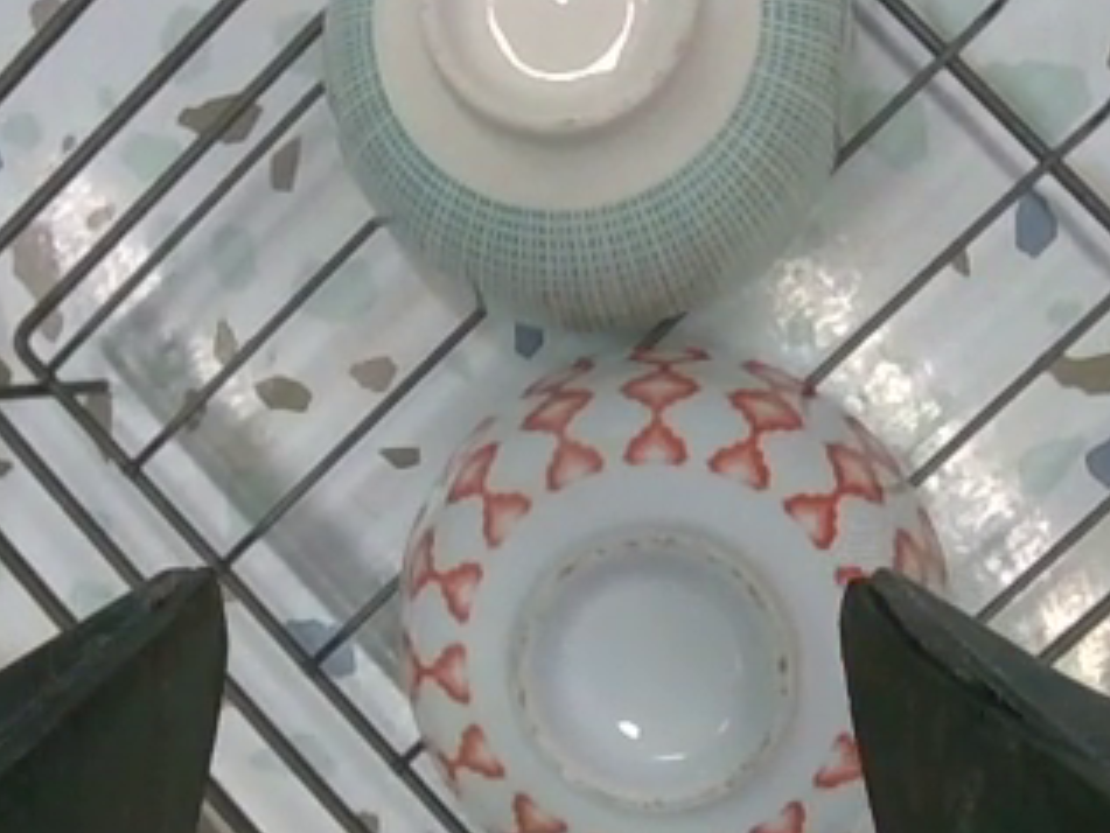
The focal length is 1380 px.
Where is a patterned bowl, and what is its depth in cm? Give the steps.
Location: (586, 15)
Endpoints: (328, 30), (837, 78)
Span in the image = √((837 − 328)² + (78 − 30)²) = 511 px
Physical span ≈ 9.7 cm
Depth = focal length × physical span ÷ span in the image = 1380 × 9.7 ÷ 511 = 26.2 cm
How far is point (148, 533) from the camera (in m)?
0.34
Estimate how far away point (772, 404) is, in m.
0.27
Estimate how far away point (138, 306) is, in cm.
33.6
